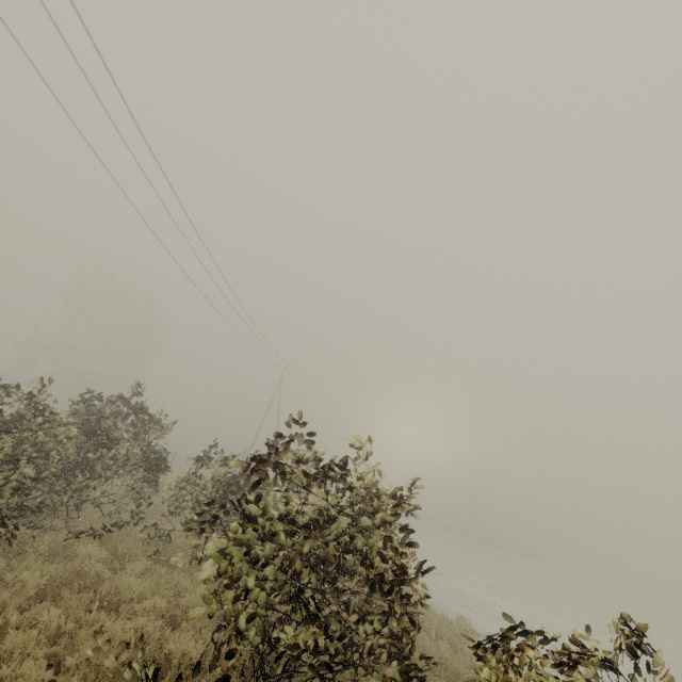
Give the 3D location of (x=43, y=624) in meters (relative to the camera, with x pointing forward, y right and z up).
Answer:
(4.77, -4.17, -3.97)

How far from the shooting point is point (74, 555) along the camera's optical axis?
23.2 ft

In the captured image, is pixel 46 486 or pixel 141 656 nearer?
pixel 141 656

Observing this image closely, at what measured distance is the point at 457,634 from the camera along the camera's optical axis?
9.17 m

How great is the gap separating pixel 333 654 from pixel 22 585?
18.1 ft

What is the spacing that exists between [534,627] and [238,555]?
17.7 metres

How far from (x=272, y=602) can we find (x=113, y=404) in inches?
307

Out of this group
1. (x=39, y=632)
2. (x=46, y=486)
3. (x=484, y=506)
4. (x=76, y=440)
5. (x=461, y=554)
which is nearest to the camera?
(x=39, y=632)

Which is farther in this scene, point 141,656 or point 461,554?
point 461,554

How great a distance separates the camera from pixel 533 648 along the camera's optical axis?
2.74m

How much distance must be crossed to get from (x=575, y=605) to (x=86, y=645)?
33486 millimetres

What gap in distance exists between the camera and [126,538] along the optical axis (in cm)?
852

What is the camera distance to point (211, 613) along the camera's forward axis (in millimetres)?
3395

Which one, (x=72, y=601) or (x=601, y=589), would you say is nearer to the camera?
(x=72, y=601)

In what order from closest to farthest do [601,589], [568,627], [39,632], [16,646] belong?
[16,646]
[39,632]
[568,627]
[601,589]

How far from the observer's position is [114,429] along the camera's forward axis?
9.10 m

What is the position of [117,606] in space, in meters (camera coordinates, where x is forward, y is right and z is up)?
(6.02, -3.94, -4.70)

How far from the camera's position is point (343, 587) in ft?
15.9

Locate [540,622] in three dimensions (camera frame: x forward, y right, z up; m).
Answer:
(15.99, 9.37, -13.22)

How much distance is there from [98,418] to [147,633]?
520 centimetres
